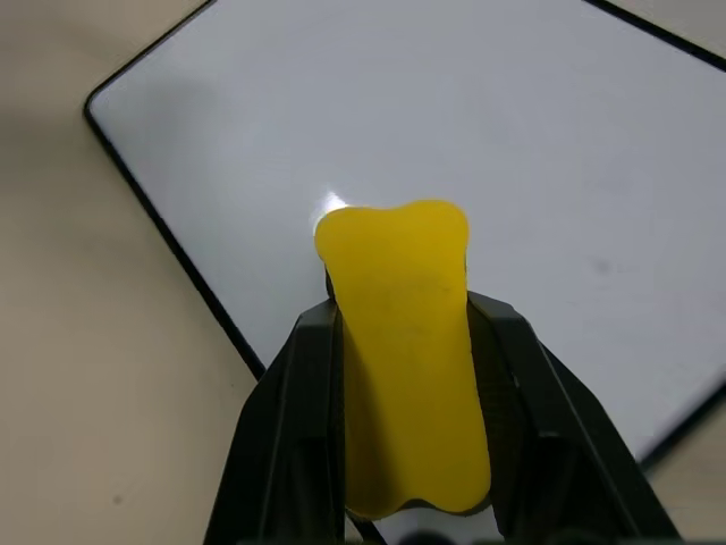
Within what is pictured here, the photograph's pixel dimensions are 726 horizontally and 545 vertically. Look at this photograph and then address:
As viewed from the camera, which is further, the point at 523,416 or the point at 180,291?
the point at 180,291

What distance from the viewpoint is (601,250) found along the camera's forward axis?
0.468ft

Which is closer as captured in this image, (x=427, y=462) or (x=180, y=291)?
(x=427, y=462)

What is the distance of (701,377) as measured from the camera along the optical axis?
125 mm

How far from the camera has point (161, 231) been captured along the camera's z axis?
18.4cm

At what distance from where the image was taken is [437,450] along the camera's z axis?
84 mm

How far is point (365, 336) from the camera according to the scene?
0.298 feet

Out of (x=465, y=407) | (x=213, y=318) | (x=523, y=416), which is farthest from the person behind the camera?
(x=213, y=318)

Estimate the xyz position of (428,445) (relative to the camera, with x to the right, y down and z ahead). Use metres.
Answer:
(0.013, 0.033, 0.084)

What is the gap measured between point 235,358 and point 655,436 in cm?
13.2

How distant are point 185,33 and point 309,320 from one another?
20.2cm

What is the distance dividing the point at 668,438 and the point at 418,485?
84mm

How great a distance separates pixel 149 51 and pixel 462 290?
21.7 centimetres

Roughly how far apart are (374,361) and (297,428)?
0.030 meters

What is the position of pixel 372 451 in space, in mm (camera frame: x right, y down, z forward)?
(3, 34, 85)

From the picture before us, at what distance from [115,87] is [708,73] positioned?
0.255m

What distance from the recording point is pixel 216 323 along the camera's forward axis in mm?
165

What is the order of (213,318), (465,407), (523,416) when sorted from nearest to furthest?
(523,416), (465,407), (213,318)

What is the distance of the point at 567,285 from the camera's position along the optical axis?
0.462 ft

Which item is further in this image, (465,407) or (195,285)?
(195,285)

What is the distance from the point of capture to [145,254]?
0.599ft

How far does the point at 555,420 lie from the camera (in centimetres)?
6.3

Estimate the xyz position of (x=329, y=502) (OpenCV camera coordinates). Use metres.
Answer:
(-0.004, 0.034, 0.066)
